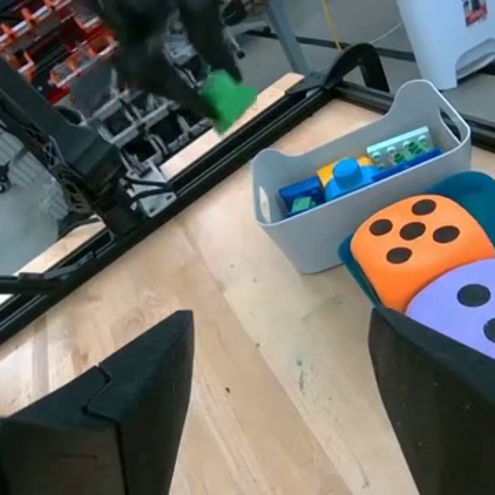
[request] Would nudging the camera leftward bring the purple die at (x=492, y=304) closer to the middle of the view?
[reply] no
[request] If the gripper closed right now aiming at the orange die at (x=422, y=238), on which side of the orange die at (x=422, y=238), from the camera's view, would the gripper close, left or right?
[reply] left
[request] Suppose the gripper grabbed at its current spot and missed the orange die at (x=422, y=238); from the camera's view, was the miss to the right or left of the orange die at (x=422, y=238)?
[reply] left
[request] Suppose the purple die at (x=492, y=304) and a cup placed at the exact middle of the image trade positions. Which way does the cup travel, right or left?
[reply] right
